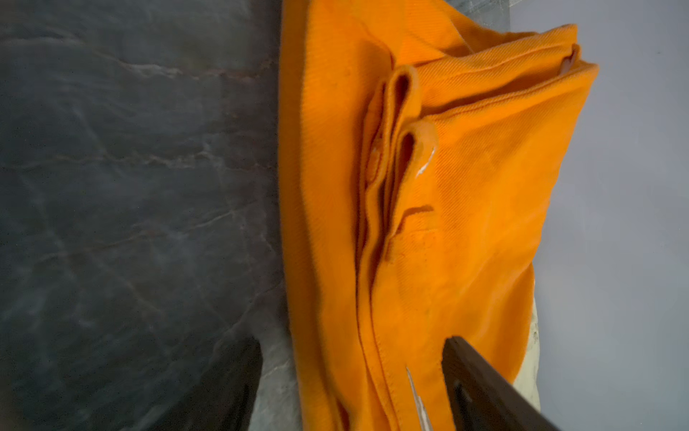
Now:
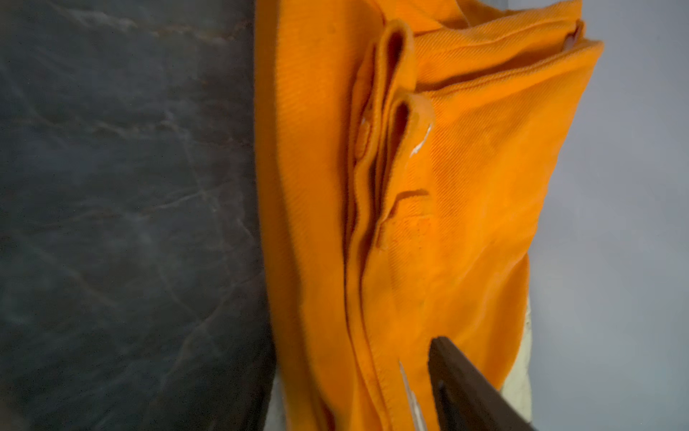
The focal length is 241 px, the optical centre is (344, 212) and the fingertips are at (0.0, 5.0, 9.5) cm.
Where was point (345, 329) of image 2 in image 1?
[357, 336]
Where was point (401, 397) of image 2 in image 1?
[409, 401]
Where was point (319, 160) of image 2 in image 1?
[335, 184]
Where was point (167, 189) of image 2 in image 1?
[203, 210]
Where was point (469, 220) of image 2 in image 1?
[473, 233]
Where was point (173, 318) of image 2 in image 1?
[206, 323]
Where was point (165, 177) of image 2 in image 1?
[202, 200]
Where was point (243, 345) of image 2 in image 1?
[265, 348]
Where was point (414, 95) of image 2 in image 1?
[419, 123]
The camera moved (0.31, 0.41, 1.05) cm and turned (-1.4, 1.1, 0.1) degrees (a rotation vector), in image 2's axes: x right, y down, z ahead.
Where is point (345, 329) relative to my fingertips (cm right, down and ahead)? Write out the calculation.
Same point in image 1: (357, 336)
Lens distortion: small
Corrected for the turn = (357, 336) rotated by (1.4, -1.1, -0.1) degrees = (352, 329)
Disparity in x = 352 - 345 = 7 px, too small to triangulate
Estimated depth ≈ 9.1 cm
Right of the camera ≈ 0.0 cm
Down from the camera ≈ 4.1 cm
Offset = (right, down, depth) - fingertips = (0.0, 4.1, 9.1) - (0.0, 5.0, 9.5) = (0.0, -0.9, -0.4) cm
Between the fingers? yes
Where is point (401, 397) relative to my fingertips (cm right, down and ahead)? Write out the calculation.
Same point in image 1: (409, 401)
Lens distortion: small
Corrected for the turn = (409, 401) rotated by (1.4, -1.1, -0.1) degrees = (403, 391)
Disparity in y = 391 - 397 = -6 px, too small to triangulate
Estimated depth ≈ 11.1 cm
Right of the camera ≈ 2.6 cm
Down from the camera ≈ 8.0 cm
Offset = (right, down, depth) - fingertips = (2.6, 8.0, 11.1) - (0.0, 5.0, 9.5) = (2.6, 3.0, 1.6) cm
Between the fingers? no
